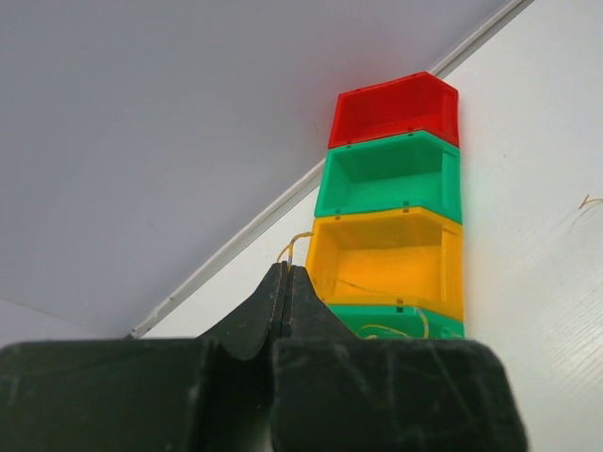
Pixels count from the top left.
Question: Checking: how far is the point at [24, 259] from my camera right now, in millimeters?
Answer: About 502 mm from the camera.

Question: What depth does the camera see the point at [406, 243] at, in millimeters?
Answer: 483 mm.

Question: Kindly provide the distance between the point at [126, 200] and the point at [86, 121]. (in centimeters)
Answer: Close to 12.3 cm.

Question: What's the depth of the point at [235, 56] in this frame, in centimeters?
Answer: Approximately 48.4 cm.

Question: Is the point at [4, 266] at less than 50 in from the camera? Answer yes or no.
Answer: Yes

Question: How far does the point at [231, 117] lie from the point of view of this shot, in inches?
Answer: 21.0 in from the camera.

